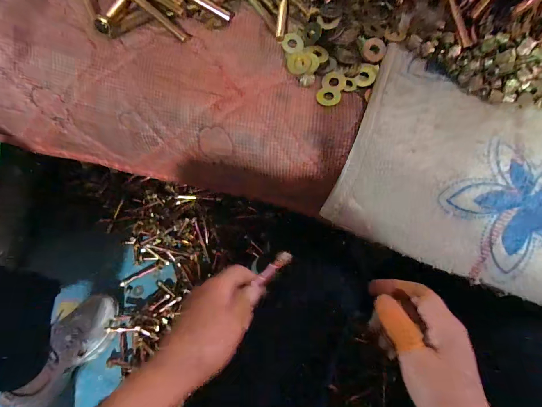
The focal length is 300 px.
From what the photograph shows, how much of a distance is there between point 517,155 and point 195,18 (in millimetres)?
363

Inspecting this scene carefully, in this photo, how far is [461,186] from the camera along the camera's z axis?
0.278 m

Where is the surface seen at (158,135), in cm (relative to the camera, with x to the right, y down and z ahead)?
(-12.2, -7.4, 32.5)

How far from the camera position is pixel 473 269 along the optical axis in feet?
0.943

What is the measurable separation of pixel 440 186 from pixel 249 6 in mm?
286

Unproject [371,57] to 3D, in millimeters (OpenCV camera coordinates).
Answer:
(108, -157, 321)

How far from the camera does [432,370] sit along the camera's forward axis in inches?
8.92

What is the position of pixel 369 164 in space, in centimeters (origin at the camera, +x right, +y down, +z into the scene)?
(9.3, -3.7, 28.4)

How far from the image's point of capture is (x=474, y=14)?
32.5 centimetres

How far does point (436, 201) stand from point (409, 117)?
0.285ft

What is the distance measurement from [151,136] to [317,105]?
0.181 meters

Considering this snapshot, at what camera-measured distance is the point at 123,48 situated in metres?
0.309

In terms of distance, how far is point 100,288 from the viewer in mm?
725

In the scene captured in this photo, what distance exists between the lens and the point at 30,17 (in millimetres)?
308

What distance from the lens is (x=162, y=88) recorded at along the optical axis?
0.994ft

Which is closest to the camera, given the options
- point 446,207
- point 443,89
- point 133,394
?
point 133,394

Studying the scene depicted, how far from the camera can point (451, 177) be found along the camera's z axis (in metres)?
0.279

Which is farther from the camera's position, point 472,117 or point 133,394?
point 472,117

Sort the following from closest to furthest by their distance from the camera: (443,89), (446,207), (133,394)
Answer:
(133,394) → (446,207) → (443,89)

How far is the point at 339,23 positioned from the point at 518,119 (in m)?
0.211

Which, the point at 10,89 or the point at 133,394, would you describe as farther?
the point at 10,89

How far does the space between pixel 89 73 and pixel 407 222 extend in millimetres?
354
